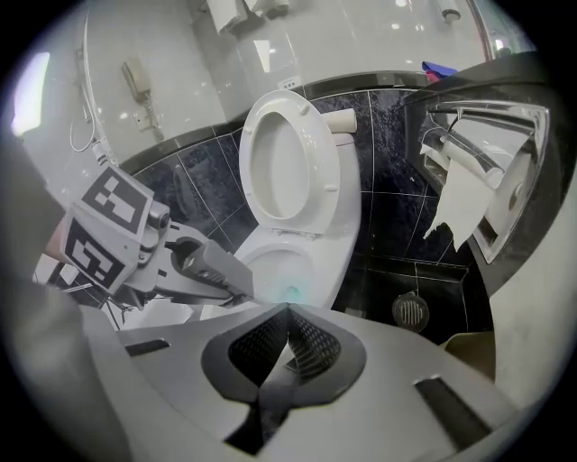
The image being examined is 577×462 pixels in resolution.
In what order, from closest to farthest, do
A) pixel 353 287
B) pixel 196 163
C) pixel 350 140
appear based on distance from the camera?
pixel 350 140
pixel 196 163
pixel 353 287

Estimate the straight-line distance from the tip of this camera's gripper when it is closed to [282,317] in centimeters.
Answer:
1.8

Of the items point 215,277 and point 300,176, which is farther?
point 300,176

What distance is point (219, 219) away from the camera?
2.213 feet

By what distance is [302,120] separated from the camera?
11.07 inches

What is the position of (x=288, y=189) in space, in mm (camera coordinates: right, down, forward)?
(-4, -144, 444)

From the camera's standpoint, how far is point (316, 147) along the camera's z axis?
0.293m

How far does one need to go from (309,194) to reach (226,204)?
535 millimetres

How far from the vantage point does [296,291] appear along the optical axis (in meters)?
0.565

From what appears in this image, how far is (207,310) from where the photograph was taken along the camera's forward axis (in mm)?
337

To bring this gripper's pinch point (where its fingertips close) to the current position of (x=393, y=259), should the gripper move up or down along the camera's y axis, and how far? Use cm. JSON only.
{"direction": "down", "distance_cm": 10.9}

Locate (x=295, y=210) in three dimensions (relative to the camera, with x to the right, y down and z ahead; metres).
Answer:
(0.020, -0.074, 0.451)

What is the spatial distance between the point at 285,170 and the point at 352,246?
12.75 inches

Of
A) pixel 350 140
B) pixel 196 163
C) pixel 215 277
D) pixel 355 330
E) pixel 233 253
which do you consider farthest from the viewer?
pixel 233 253

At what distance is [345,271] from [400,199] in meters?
0.427

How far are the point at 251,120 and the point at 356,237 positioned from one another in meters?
0.518

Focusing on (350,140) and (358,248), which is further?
(358,248)

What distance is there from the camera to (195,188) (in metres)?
0.535

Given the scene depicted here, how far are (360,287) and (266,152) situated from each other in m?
0.781

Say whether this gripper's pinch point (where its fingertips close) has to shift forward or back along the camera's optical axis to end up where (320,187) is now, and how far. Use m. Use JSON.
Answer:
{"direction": "forward", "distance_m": 0.232}

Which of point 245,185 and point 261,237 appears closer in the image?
point 245,185

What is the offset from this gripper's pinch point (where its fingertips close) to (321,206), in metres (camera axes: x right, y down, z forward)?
(0.095, -0.126, 0.258)

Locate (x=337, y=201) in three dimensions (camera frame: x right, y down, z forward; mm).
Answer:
(126, -81, 339)

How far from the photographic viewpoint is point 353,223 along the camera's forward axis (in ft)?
1.526

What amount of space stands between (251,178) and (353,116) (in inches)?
15.42

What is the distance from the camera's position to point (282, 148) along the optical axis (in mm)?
382

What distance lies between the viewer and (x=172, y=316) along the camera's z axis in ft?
1.537
